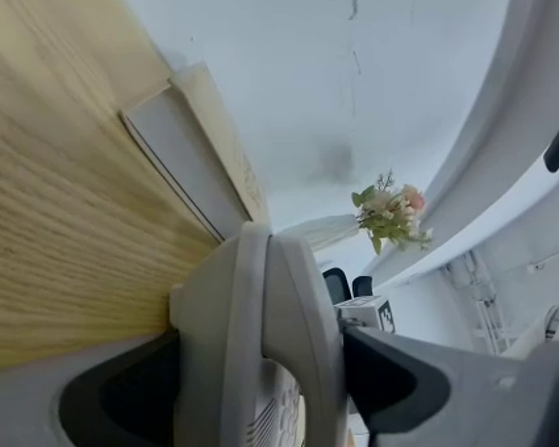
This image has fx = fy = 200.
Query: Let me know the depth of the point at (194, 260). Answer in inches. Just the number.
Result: 6.0
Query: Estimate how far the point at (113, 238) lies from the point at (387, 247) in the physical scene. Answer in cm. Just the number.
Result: 144.4
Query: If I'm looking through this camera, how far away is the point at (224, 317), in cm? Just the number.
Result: 7.0
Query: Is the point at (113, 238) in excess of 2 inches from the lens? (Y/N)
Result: Y
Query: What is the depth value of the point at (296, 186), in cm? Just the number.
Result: 48.2
